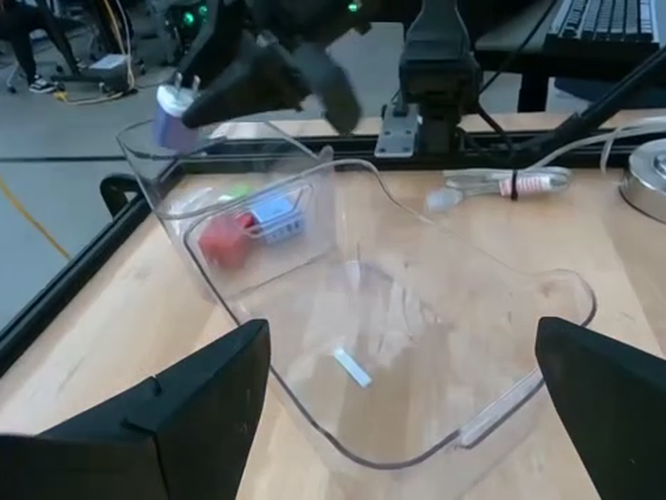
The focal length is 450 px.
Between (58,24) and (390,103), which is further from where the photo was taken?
(58,24)

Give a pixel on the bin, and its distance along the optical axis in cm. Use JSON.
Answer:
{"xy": [371, 415], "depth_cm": 31.9}

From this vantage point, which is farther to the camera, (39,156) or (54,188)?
(39,156)

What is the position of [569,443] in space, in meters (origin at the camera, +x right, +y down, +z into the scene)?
(0.154, 0.126, 0.280)

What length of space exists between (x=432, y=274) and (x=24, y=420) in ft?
1.178

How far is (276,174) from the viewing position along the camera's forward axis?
2.059 ft

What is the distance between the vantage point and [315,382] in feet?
1.144

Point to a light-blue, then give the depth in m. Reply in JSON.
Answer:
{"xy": [276, 217], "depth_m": 0.443}

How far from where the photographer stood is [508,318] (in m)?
0.370

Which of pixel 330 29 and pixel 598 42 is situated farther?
pixel 598 42

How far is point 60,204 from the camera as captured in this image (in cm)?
257.3

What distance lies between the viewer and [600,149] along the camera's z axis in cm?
51.5

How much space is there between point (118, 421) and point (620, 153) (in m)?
0.599

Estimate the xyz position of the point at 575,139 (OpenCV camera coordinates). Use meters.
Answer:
(0.288, -0.131, 0.515)

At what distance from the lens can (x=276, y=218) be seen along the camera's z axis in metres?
0.443

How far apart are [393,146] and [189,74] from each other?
0.332 m

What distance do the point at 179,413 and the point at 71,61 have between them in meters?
5.103

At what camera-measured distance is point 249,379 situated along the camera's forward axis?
0.300 feet

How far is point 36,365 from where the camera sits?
0.406 metres
